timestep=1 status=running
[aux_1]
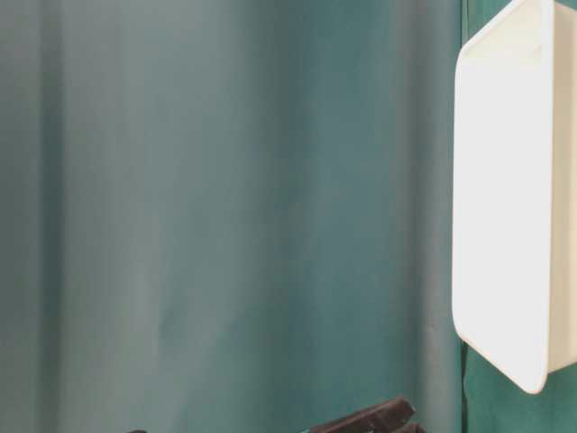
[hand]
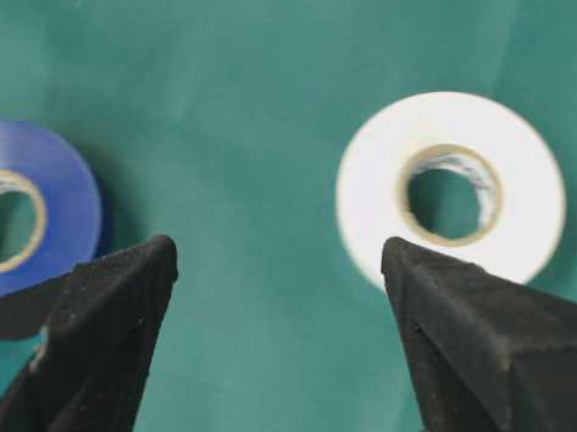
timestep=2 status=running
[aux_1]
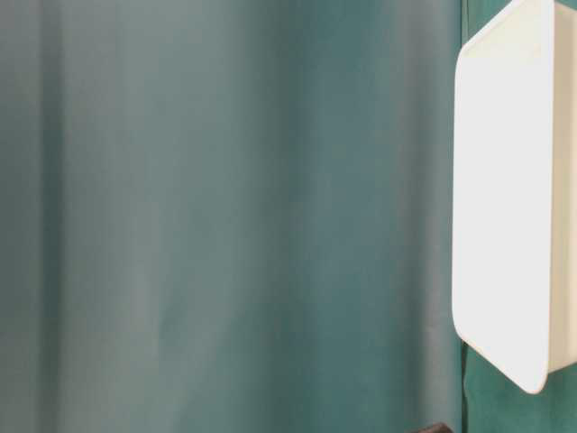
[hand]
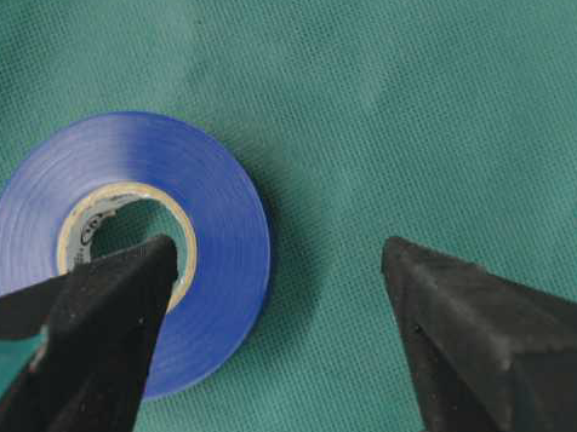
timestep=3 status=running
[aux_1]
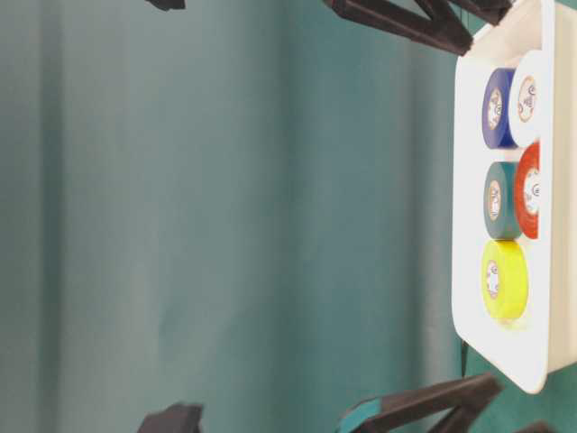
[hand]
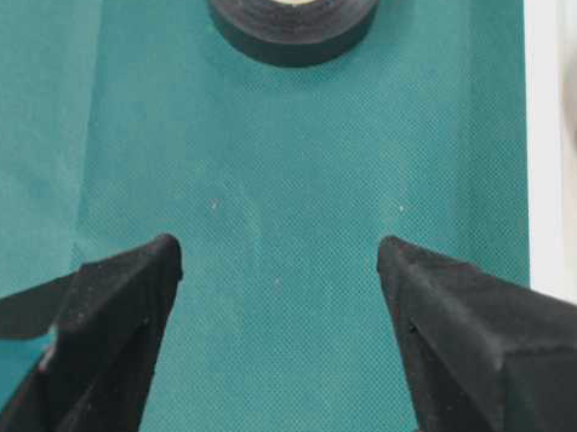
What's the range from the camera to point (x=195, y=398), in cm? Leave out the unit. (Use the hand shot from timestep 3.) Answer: 26.8
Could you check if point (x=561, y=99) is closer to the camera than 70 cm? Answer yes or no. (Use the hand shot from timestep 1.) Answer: yes
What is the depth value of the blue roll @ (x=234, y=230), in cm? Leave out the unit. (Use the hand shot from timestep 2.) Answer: 20.1
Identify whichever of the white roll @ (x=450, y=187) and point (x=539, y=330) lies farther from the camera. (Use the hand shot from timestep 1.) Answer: white roll @ (x=450, y=187)
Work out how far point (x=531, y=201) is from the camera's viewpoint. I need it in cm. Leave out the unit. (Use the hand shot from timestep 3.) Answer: 24.7
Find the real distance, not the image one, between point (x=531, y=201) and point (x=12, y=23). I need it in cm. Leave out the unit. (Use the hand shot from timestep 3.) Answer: 20.8
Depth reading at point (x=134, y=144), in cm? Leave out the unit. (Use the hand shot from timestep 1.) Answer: 29.8
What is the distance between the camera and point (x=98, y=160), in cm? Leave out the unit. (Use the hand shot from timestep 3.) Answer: 29.4
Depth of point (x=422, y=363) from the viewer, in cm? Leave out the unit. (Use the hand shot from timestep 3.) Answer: 12.9
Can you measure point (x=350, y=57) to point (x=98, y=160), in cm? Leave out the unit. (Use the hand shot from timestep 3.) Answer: 10.4
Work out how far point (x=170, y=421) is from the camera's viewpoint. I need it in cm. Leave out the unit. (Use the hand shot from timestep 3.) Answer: 26.6
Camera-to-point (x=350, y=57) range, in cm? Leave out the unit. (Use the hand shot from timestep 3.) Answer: 30.8
